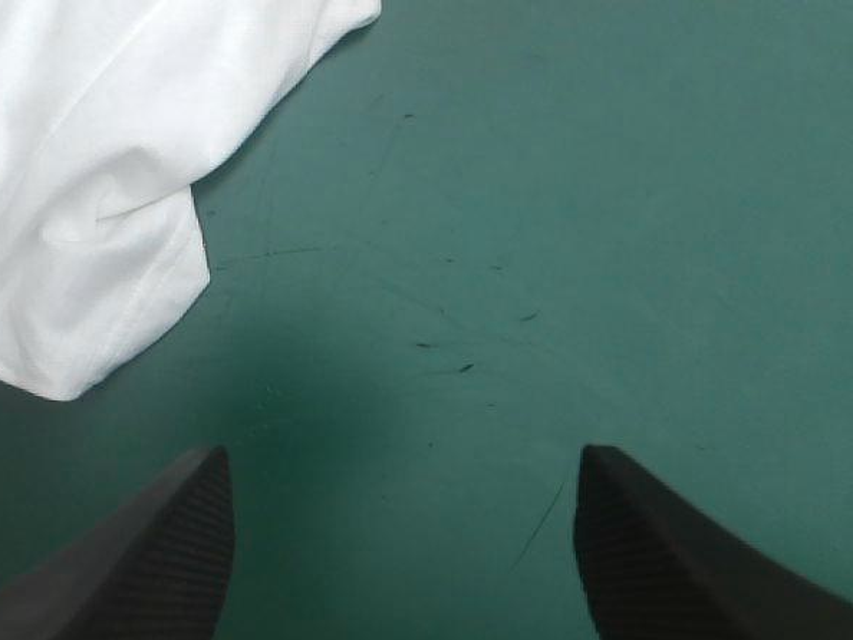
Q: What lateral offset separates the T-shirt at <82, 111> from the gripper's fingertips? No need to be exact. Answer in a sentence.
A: The lateral move that lines the hand up with the T-shirt at <82, 111> is 109 mm left.
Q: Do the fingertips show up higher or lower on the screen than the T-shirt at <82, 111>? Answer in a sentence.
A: In the camera image, the fingertips appear lower than the T-shirt at <82, 111>.
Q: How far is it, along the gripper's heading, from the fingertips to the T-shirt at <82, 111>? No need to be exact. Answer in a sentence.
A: Ignoring sideways offset, the T-shirt at <82, 111> is ahead of the fingertips along the tool axis by 154 mm.
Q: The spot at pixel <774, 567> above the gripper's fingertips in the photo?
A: No.
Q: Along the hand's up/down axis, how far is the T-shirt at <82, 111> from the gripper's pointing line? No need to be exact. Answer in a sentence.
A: The up/down offset of the T-shirt at <82, 111> from the tool axis, in the gripper's own frame, is 50 mm up.
